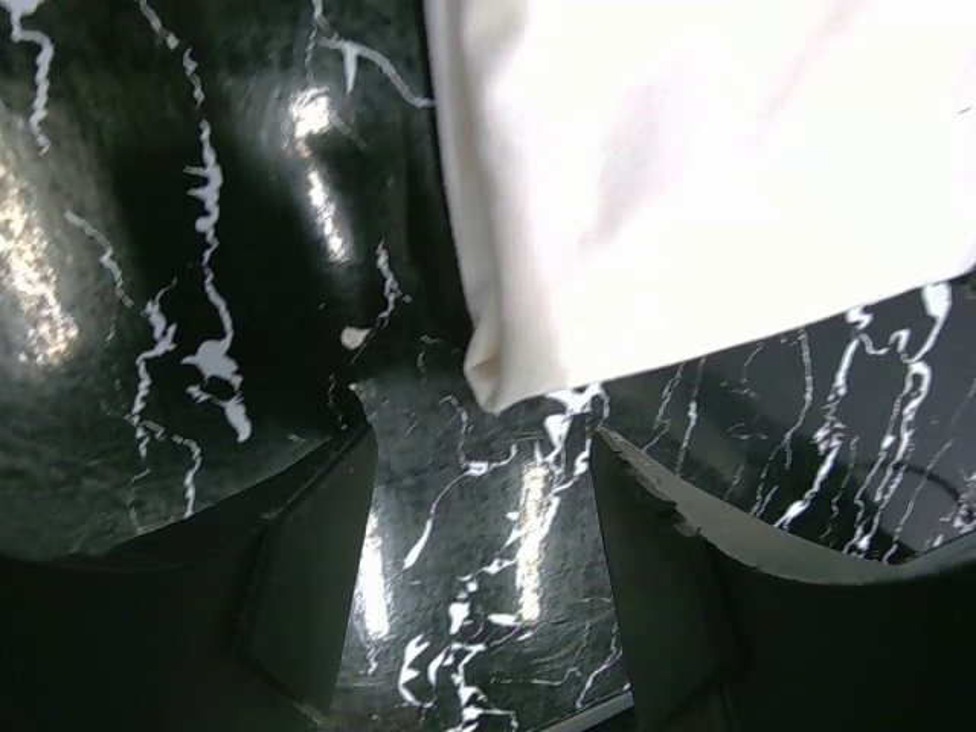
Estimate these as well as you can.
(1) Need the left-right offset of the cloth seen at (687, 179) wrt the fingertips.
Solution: 45 millimetres to the right
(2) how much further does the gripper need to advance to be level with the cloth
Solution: 34 millimetres
